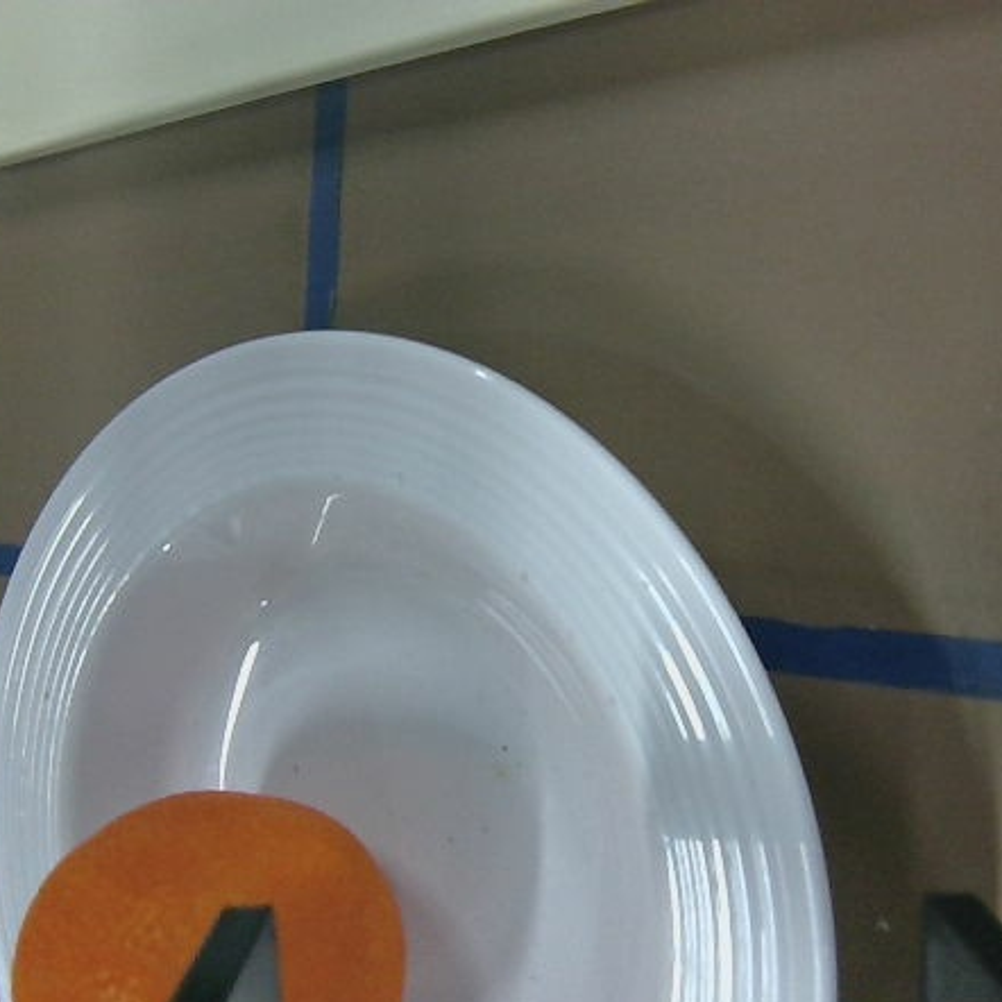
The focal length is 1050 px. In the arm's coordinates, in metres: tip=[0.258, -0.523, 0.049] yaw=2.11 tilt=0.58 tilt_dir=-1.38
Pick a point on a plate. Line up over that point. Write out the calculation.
Plate: pixel (341, 576)
Spot straight below the gripper: (664, 885)
Error right in the picture ≈ -0.079 m
Error up in the picture ≈ 0.058 m
Picture right, in the arm's axes = (cos(yaw), sin(yaw)) = (cos(2.11), sin(2.11)) = (-0.513, 0.858)
Picture up, in the arm's axes = (-sin(yaw), cos(yaw)) = (-0.858, -0.513)
Move = error right × picture right + error up × picture up = -0.079 × (-0.513, 0.858) + 0.058 × (-0.858, -0.513) = (-0.009, -0.098) m
Target = tip + move = (0.258, -0.523) + (-0.009, -0.098) = (0.249, -0.621) m
Distance to move = √((-0.009)² + (-0.098)²) = 0.098 m
Lined up before the move (within 0.02 m)? 0.098 ≥ 0.02, so no
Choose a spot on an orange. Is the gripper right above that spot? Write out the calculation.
Orange: pixel (119, 919)
Spot straight below the gripper: (664, 885)
Error right in the picture ≈ -0.093 m
Error up in the picture ≈ -0.007 m
Picture right, in the arm's axes = (cos(yaw), sin(yaw)) = (cos(2.11), sin(2.11)) = (-0.513, 0.858)
Picture up, in the arm's axes = (-sin(yaw), cos(yaw)) = (-0.858, -0.513)
Move = error right × picture right + error up × picture up = -0.093 × (-0.513, 0.858) + (-0.007) × (-0.858, -0.513) = (0.054, -0.076) m
Target = tip + move = (0.258, -0.523) + (0.054, -0.076) = (0.312, -0.599) m
Distance to move = √(0.054² + (-0.076)²) = 0.093 m
Lined up (within 0.02 m)? 0.093 ≥ 0.02, so no
